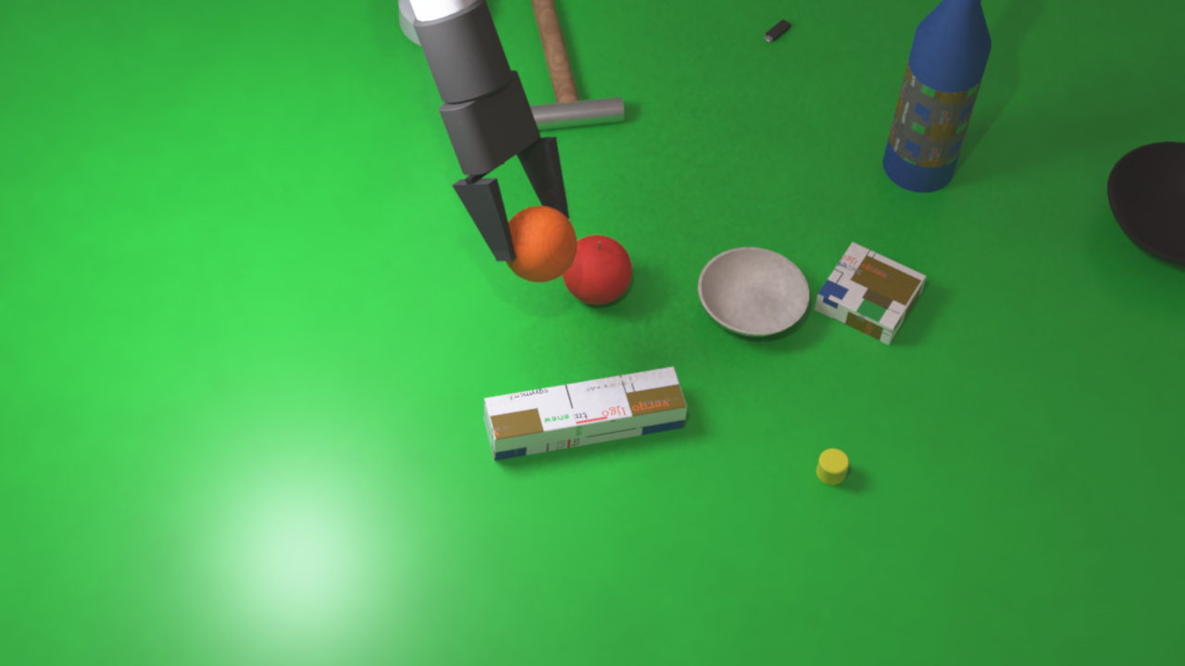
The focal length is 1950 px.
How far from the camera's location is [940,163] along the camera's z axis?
6.623 ft

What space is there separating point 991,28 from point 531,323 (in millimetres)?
677

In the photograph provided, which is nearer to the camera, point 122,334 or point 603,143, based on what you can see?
point 122,334

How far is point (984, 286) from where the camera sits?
1.98 meters

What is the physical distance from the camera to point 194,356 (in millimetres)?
1875

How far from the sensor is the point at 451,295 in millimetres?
1937

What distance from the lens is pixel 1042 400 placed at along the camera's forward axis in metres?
1.90

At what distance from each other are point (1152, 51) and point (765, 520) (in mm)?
792

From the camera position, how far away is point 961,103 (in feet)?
6.40

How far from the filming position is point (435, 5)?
65.79 inches

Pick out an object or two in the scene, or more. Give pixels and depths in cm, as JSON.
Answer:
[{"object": "bowl", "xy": [753, 291], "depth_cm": 195.5}, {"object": "cylinder", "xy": [832, 466], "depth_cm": 181.0}]

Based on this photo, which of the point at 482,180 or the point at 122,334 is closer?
the point at 482,180

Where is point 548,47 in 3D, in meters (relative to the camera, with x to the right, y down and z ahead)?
(-0.048, -0.310, 2.123)

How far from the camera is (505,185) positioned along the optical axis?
2.03m

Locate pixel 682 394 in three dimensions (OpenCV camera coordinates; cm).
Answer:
(8.5, 5.8, 183.5)

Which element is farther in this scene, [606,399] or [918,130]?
[918,130]

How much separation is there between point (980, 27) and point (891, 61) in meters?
0.28

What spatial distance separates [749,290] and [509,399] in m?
0.29
